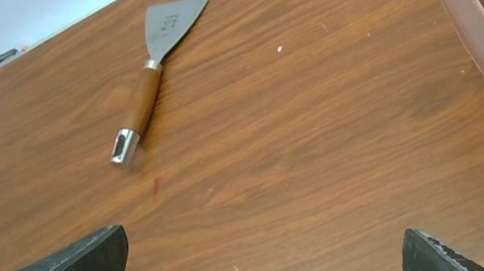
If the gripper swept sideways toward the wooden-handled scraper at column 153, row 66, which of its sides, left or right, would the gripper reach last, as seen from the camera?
Left.

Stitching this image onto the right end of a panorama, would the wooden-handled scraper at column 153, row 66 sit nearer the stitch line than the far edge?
Yes.

